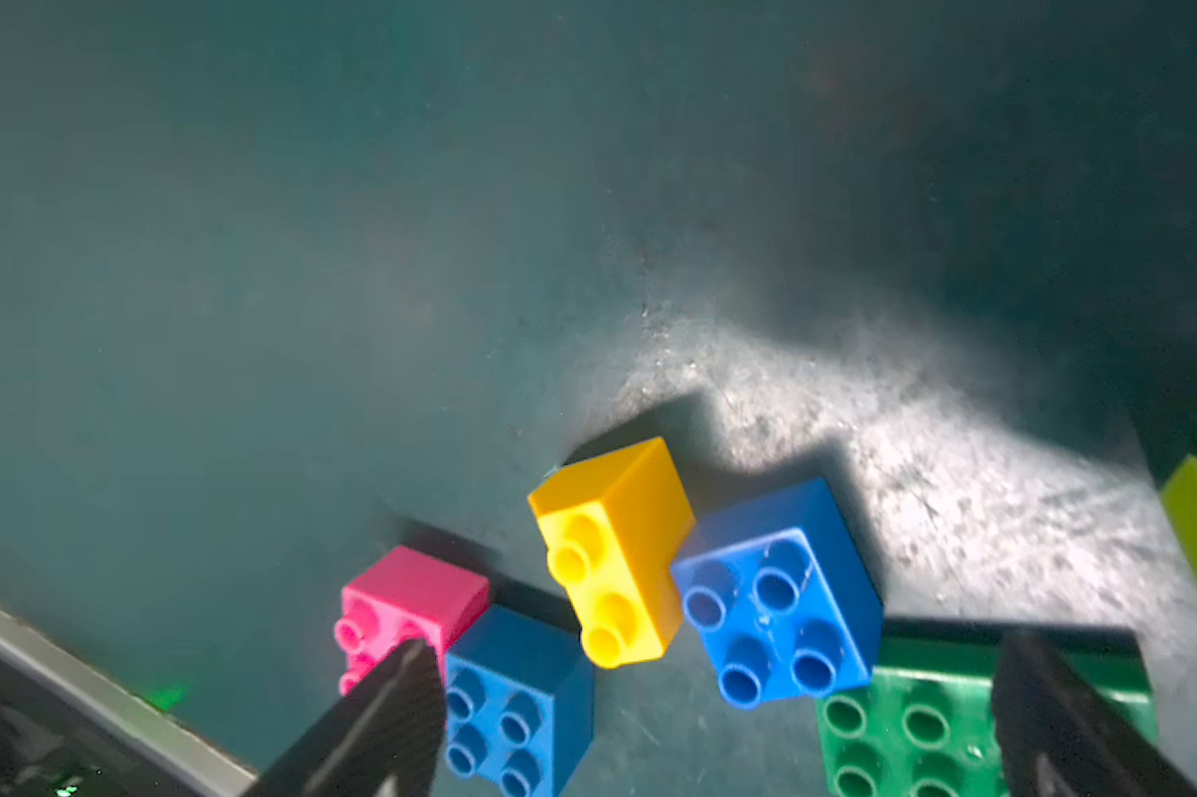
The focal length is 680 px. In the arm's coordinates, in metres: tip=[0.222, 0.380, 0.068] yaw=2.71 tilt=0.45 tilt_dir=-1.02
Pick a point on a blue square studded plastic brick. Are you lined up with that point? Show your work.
Blue square studded plastic brick: pixel (771, 578)
Going straight down, the gripper lands at: (776, 539)
Offset right in the picture ≈ -0.001 m
Offset up in the picture ≈ -0.008 m
Picture right, in the arm's axes = (cos(yaw), sin(yaw)) = (cos(2.71), sin(2.71)) = (-0.908, 0.418)
Picture up, in the arm's axes = (-sin(yaw), cos(yaw)) = (-0.418, -0.908)
Move = offset right × picture right + offset up × picture up = -0.001 × (-0.908, 0.418) + (-0.008) × (-0.418, -0.908) = (0.004, 0.007) m
New position = tip + move = (0.222, 0.380) + (0.004, 0.007) = (0.226, 0.387) m
Distance to move = √(0.004² + 0.007²) = 0.008 m
Lined up (within 0.02 m)? 0.008 < 0.02, so yes
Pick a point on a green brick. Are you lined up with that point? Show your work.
Green brick: pixel (912, 750)
Going straight down, the gripper lands at: (776, 539)
Offset right in the picture ≈ 0.028 m
Offset up in the picture ≈ -0.046 m
Picture right, in the arm's axes = (cos(yaw), sin(yaw)) = (cos(2.71), sin(2.71)) = (-0.908, 0.418)
Picture up, in the arm's axes = (-sin(yaw), cos(yaw)) = (-0.418, -0.908)
Move = offset right × picture right + offset up × picture up = 0.028 × (-0.908, 0.418) + (-0.046) × (-0.418, -0.908) = (-0.006, 0.053) m
New position = tip + move = (0.222, 0.380) + (-0.006, 0.053) = (0.216, 0.433) m
Distance to move = √((-0.006)² + 0.053²) = 0.053 m
Lined up (within 0.02 m)? 0.053 ≥ 0.02, so no
